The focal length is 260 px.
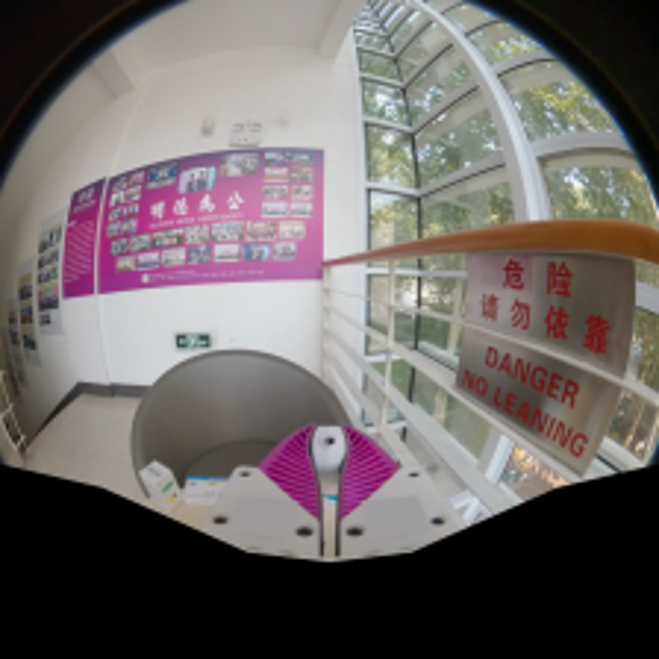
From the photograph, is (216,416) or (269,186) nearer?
(216,416)

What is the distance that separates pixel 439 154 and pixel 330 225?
1.250m

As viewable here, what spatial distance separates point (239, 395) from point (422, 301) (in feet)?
6.478

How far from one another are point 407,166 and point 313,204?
1114 millimetres

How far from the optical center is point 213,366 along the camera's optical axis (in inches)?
36.78

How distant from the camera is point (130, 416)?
1645mm

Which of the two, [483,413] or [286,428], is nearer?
[483,413]

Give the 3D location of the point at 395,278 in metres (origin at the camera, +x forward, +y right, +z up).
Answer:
(2.367, 0.625, 0.481)

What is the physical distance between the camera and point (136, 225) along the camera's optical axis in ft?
5.431

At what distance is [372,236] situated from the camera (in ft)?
7.355

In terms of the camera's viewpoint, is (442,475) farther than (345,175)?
No

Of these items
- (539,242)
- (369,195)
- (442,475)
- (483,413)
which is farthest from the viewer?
(369,195)

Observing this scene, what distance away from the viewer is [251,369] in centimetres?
97.4

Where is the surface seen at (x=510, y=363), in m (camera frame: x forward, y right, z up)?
(0.375, 0.324, -0.062)

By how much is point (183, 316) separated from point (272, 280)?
2.717 ft

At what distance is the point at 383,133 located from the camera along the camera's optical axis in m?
2.019

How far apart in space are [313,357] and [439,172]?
2053 mm

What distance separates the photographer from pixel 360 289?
2.240 meters

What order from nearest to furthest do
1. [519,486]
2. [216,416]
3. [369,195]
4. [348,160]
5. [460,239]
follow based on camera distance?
[460,239]
[216,416]
[519,486]
[348,160]
[369,195]

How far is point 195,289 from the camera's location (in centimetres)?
191.9

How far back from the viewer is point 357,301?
7.425ft

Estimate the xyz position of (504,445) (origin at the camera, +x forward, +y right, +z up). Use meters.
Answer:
(1.138, 1.036, -0.695)

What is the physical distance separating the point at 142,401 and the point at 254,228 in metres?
1.612
